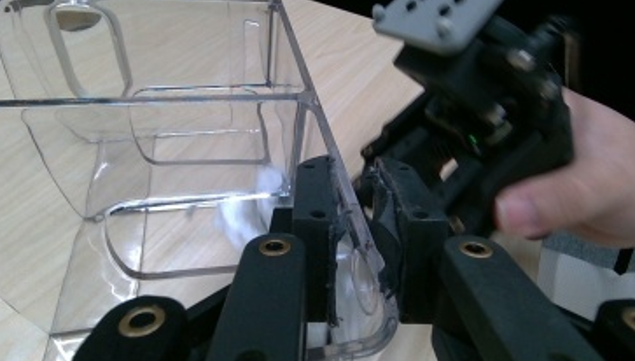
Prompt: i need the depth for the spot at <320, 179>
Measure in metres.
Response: roughly 0.098 metres

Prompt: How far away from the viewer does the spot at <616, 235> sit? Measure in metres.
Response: roughly 0.180 metres

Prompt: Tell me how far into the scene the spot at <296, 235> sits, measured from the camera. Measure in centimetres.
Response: roughly 7.9 centimetres

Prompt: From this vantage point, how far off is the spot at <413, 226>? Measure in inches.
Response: roughly 3.1 inches

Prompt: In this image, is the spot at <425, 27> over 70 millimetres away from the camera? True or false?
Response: true

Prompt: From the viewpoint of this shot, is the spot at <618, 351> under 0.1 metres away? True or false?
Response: true

